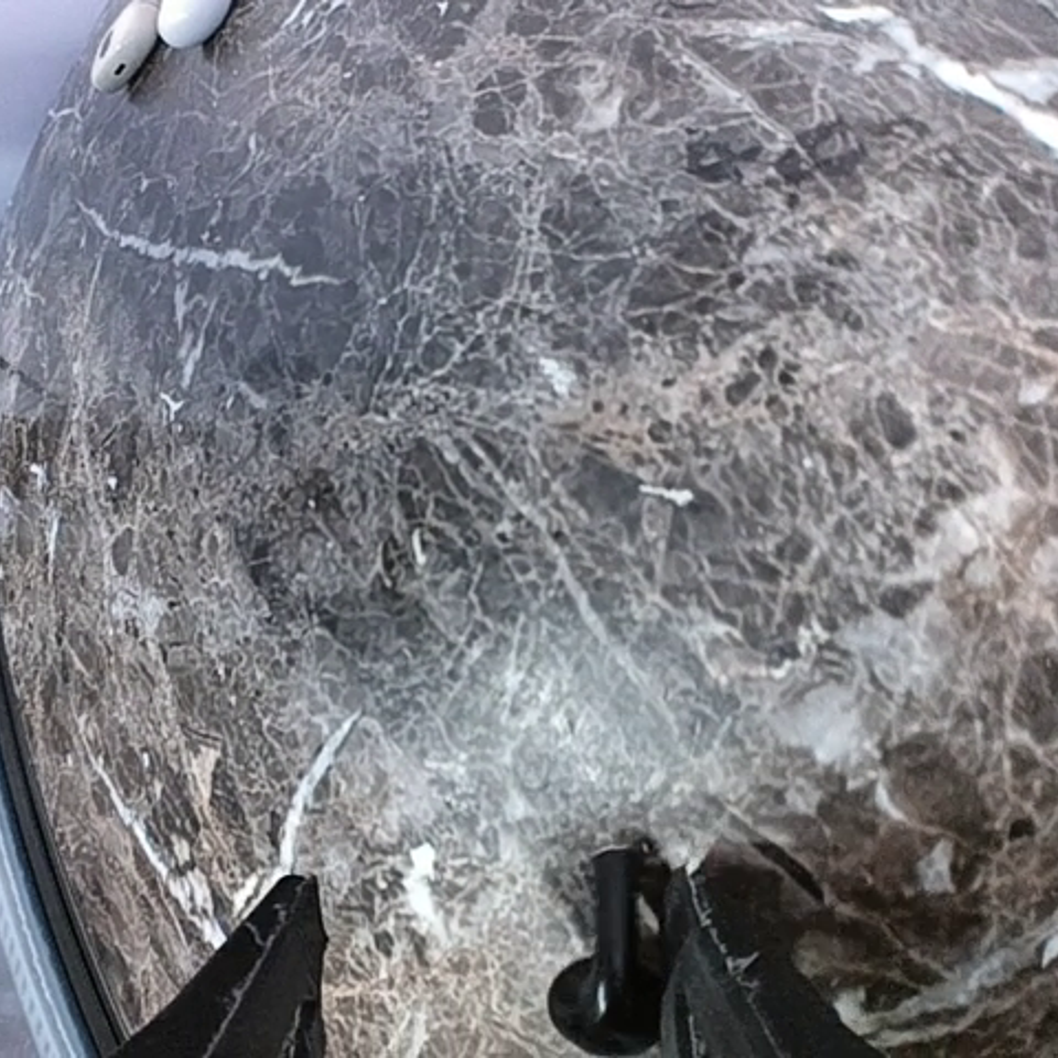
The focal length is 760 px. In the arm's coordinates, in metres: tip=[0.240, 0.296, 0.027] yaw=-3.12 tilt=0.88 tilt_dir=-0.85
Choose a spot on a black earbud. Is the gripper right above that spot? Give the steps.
Black earbud: at (607, 981)
Where the gripper would land: (569, 883)
Offset right in the picture: about 0.012 m
Offset up in the picture: about -0.012 m
Picture right, in the arm's axes = (cos(yaw), sin(yaw)) = (cos(-3.12), sin(-3.12)) = (-1.000, -0.022)
Picture up, in the arm's axes = (-sin(yaw), cos(yaw)) = (0.022, -1.000)
Move = offset right * picture right + offset up * picture up = 0.012 * (-1.000, -0.022) + (-0.012) * (0.022, -1.000) = (-0.012, 0.012) m
Target = tip + move = (0.240, 0.296) + (-0.012, 0.012) = (0.228, 0.308) m
Length of the move = sqrt((-0.012)^2 + 0.012^2) = 0.017 m
Lined up (within 0.02 m)? 0.017 < 0.02, so yes
